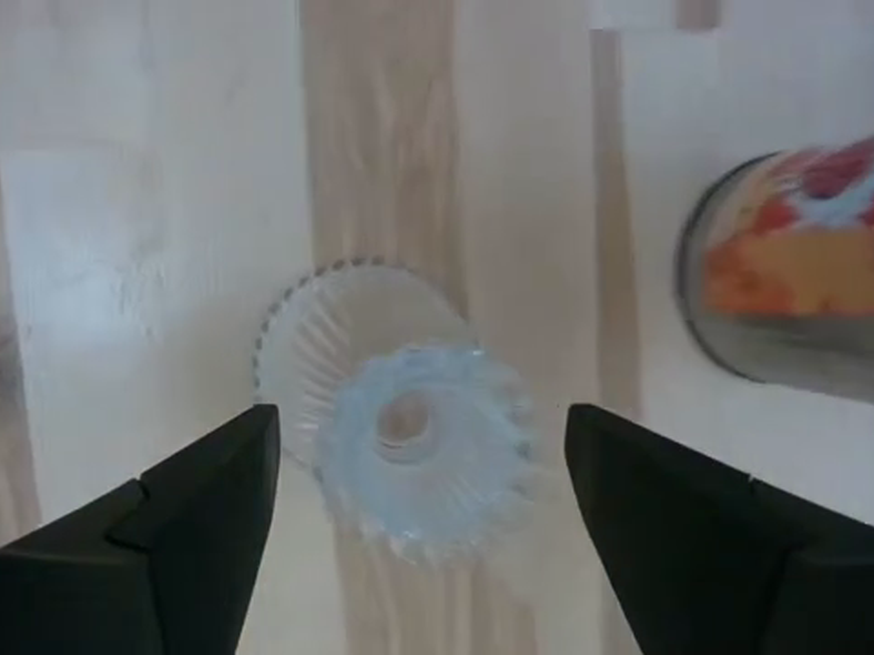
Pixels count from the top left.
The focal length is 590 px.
how far to strafe and how far to raise or lower to aim at the orange label -> Right: 10.6 cm, up: 3.1 cm
What is the projected distance from the fingertips to the orange label along the approach direction? -> 5.4 cm
